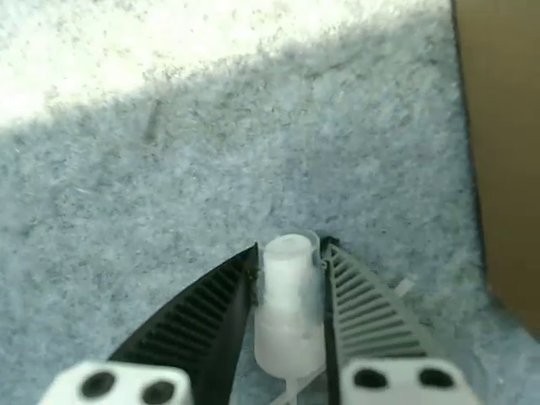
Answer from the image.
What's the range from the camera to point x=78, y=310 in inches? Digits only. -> 5.1
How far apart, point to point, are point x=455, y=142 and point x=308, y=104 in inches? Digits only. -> 1.6
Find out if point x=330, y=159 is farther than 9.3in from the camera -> No.
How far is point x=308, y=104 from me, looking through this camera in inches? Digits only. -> 3.9
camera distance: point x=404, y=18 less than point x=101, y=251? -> Yes.
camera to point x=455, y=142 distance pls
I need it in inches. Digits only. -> 3.9
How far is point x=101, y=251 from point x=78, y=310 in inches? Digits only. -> 1.0
